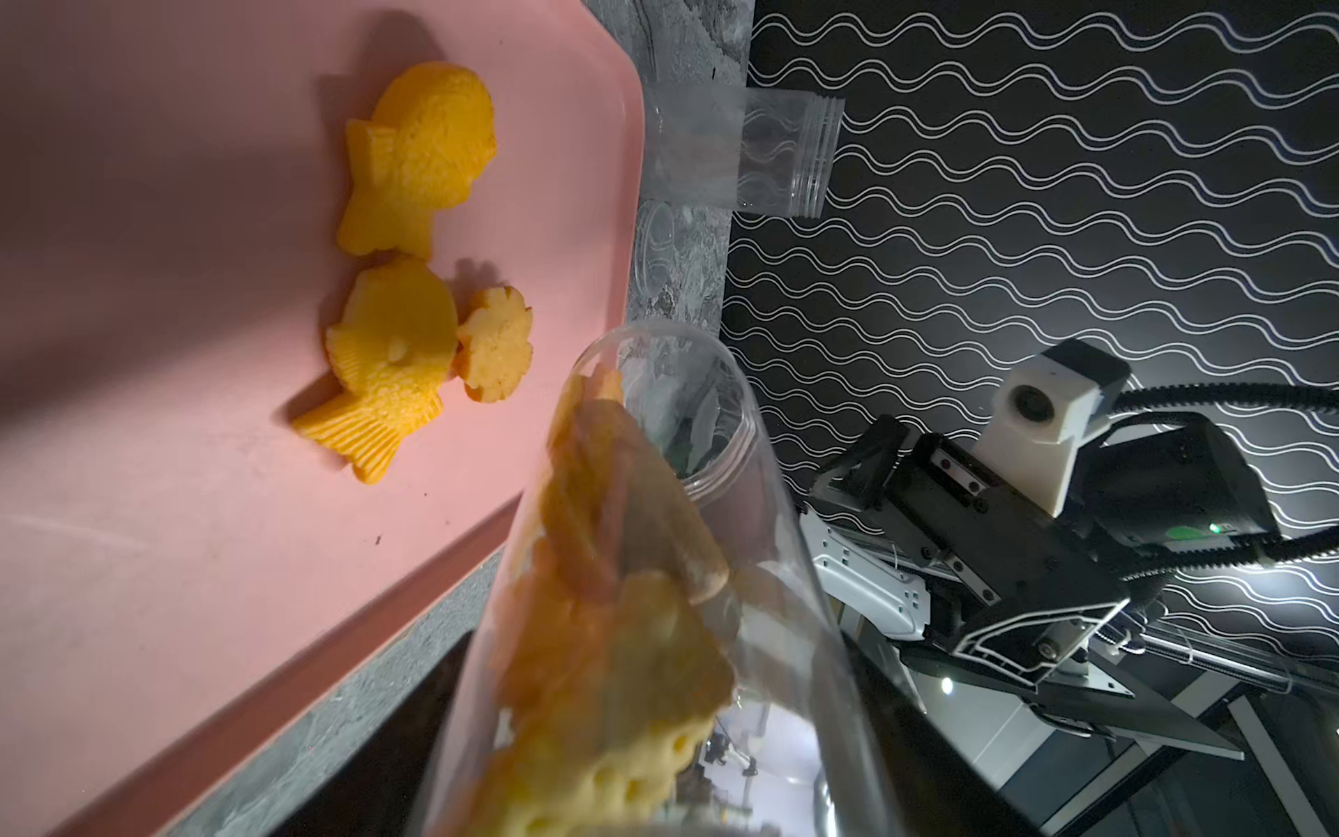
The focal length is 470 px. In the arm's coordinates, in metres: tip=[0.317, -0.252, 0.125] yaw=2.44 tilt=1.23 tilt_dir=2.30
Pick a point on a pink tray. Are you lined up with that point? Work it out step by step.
Pink tray: pixel (211, 573)
Where the gripper would land if lowered straight down: (280, 518)
Error right in the image ≈ -0.016 m
Error up in the image ≈ -0.001 m
Image right, in the arm's axes = (cos(yaw), sin(yaw)) = (cos(2.44), sin(2.44)) = (-0.764, 0.645)
Image up, in the arm's axes = (-sin(yaw), cos(yaw)) = (-0.645, -0.764)
Move = error right * image right + error up * image up = -0.016 * (-0.764, 0.645) + (-0.001) * (-0.645, -0.764) = (0.013, -0.010) m
New position = tip + move = (0.317, -0.252) + (0.013, -0.010) = (0.330, -0.262) m
Length of the move = sqrt(0.013^2 + (-0.010)^2) = 0.016 m
Lined up (within 0.02 m)? 0.016 < 0.02, so yes
